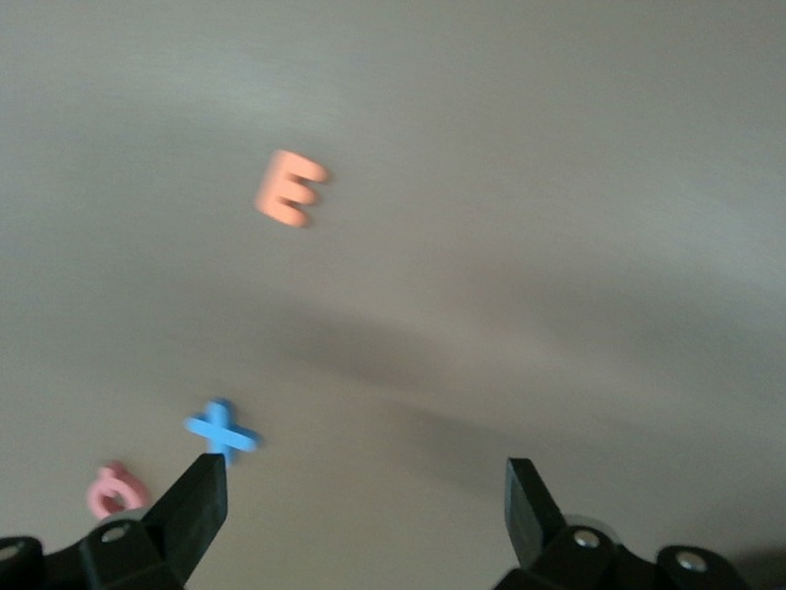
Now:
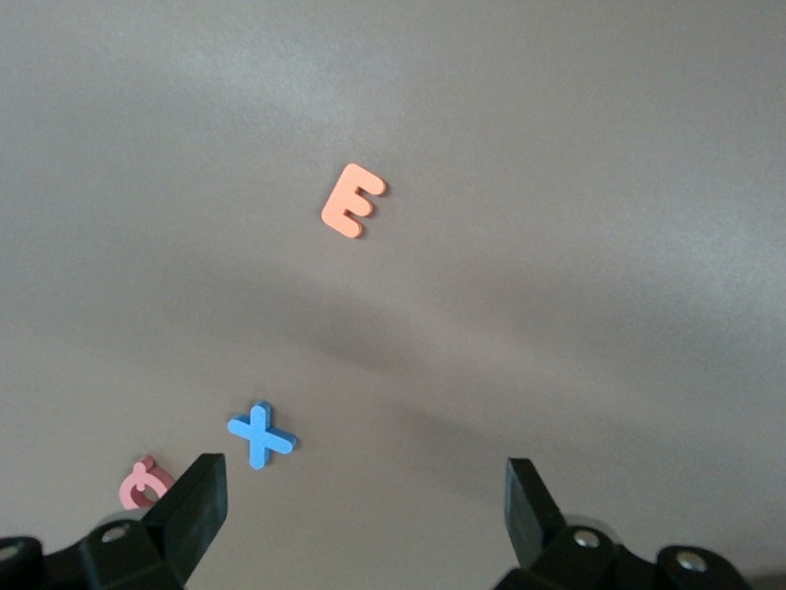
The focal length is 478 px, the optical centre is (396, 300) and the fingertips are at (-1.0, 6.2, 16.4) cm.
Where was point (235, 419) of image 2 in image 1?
[192, 418]
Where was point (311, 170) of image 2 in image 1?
[244, 159]
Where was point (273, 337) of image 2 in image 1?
[226, 333]
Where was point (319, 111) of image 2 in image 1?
[251, 100]
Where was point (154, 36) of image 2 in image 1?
[90, 39]
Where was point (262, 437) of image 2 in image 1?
[222, 435]
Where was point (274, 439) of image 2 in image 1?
[236, 437]
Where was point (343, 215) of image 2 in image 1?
[282, 204]
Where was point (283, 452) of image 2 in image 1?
[246, 450]
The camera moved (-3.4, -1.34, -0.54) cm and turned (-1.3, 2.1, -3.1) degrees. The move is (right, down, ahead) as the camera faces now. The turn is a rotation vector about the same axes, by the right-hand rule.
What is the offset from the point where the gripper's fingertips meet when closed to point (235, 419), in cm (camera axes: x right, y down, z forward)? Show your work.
Match in image 1: (192, 418)
Lens distortion: small
Without the rotation = (192, 418) rotated by (1.3, -2.1, 3.1) degrees = (166, 397)
Parallax in x = 166 − 235 = -69 px
Pixels from centre = 166 − 396 = -230 px
Depth = (focal length × move right − pixels from centre × move ahead) ÷ parallax = (478 × (-3.4) − (-230) × (-0.54)) ÷ (-69) = (-1625.2 − 124.2) ÷ (-69) = -1749.4 ÷ (-69) = 25.4 cm
Right of the camera ≈ -8.7 cm
Down from the camera ≈ 6.4 cm
Offset = (right, down, depth) − fingertips = (-8.7, 6.4, 25.4) − (-1.0, 6.2, 16.4) = (-7.7, 0.2, 9.0) cm
Would closing now pinch that exact spot? no
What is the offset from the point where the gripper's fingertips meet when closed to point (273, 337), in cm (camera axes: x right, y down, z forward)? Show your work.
Match in image 1: (226, 333)
Lens distortion: small
Without the rotation = (226, 333) rotated by (1.3, -2.1, 3.1) degrees = (205, 313)
Parallax in x = 205 − 273 = -68 px
Pixels from centre = 205 − 396 = -191 px
Depth = (focal length × move right − pixels from centre × move ahead) ÷ parallax = (478 × (-3.4) − (-191) × (-0.54)) ÷ (-68) = (-1625.2 − 103.14) ÷ (-68) = -1728.34 ÷ (-68) = 25.4 cm
Right of the camera = (x − centre x) × depth ÷ focal length = (273 − 396) × 25.4 ÷ 478 = -6.5 cm
Down from the camera = (y − centre y) × depth ÷ focal length = (337 − 300) × 25.4 ÷ 478 = 2.0 cm
Offset = (right, down, depth) − fingertips = (-6.5, 2.0, 25.4) − (-1.0, 6.2, 16.4) = (-5.5, -4.2, 9.0) cm
Would closing now pinch that exact spot? no
